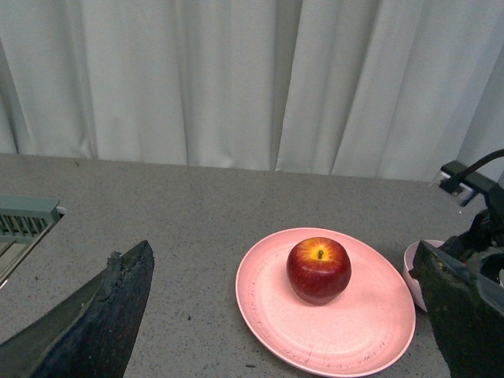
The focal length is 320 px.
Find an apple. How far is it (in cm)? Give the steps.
Position in the image: (319, 270)
Opposite edges: (304, 239), (333, 298)
Apparent span = sqrt((333 - 304)**2 + (298 - 239)**2) = 66 px
Physical span ~ 7.8 cm
Depth = focal length * physical span / apparent span = 320 * 7.8 / 66 = 37.8 cm
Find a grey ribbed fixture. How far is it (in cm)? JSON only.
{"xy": [24, 221], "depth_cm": 56.2}
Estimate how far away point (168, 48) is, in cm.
57.7
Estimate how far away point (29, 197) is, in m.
0.590
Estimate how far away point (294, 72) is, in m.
0.580
